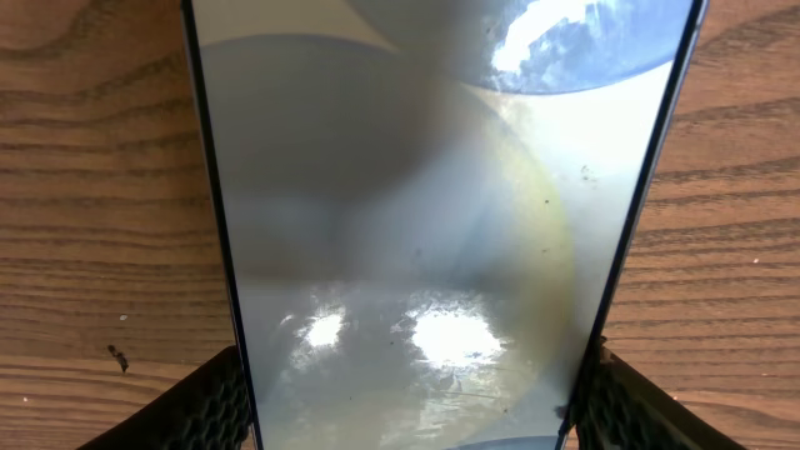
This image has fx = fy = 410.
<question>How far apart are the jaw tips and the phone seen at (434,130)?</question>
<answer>Close to 0.059 metres.</answer>
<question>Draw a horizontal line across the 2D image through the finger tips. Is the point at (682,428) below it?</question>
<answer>Yes.</answer>
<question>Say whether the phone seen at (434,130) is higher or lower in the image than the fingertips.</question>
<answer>In the image, the phone seen at (434,130) appears higher than the fingertips.</answer>
